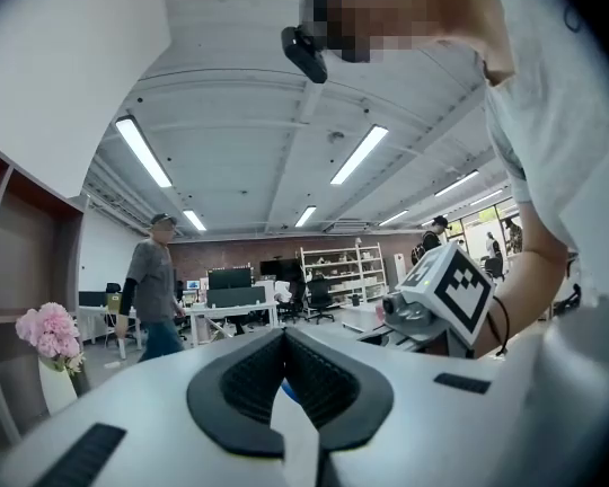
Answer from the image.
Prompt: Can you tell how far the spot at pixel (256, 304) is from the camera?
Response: ~222.0 cm.

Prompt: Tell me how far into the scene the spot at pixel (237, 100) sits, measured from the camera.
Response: ~142.8 cm.

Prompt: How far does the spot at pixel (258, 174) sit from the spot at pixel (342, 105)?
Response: ~171.7 cm.

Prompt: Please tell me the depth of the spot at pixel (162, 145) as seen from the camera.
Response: ~164.4 cm.

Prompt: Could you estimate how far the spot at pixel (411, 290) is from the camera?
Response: ~14.1 cm.

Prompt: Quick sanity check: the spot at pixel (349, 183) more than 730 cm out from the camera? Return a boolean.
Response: False

